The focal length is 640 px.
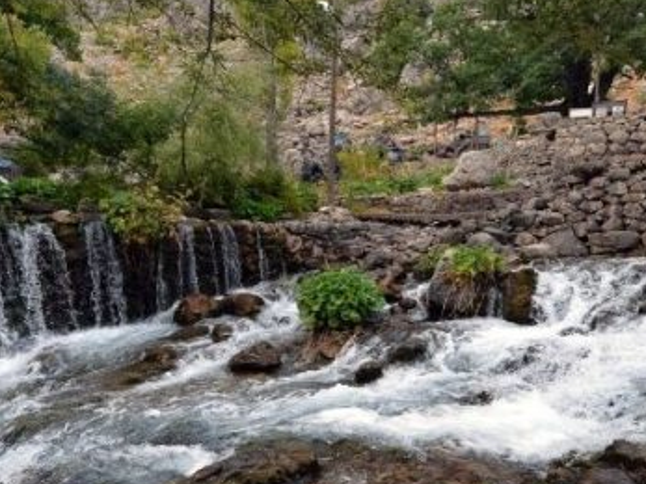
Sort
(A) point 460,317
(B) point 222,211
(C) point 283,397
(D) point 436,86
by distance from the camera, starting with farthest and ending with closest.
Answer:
(D) point 436,86 → (B) point 222,211 → (A) point 460,317 → (C) point 283,397

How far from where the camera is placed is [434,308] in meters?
8.63

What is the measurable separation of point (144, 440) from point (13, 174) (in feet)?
56.8

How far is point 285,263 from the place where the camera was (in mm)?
12302

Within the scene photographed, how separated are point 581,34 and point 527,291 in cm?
551

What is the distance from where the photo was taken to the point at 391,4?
3.43m

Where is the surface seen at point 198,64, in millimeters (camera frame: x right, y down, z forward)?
(-686, -991, 3761)

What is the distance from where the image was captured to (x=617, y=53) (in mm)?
3240

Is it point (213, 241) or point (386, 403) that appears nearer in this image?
point (386, 403)

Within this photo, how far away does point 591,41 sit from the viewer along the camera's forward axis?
3.15m

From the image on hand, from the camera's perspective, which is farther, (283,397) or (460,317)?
(460,317)

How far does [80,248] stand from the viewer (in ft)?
35.8

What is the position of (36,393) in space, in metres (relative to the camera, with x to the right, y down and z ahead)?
(-3.21, 1.73, 7.51)

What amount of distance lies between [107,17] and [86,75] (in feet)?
39.2

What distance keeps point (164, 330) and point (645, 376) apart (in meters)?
6.82

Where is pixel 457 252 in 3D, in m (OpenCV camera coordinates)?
(1.91, 0.15, 8.97)

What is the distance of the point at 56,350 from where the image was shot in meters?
9.31

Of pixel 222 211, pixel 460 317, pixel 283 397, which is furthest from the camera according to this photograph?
pixel 222 211

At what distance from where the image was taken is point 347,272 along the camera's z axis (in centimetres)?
888

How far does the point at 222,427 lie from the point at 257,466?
4.85ft

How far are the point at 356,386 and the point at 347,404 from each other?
61 cm

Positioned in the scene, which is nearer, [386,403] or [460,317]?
[386,403]

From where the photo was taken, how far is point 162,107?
41.7 feet
